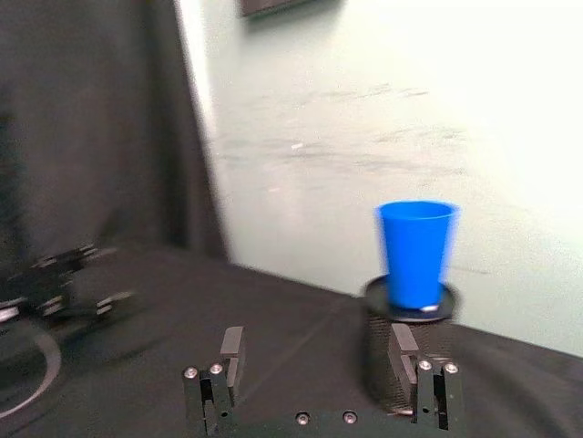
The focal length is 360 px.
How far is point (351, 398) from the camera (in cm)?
33.4
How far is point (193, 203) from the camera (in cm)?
100.0
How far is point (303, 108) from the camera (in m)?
0.807
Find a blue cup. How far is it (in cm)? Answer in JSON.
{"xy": [417, 227], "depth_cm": 27.1}
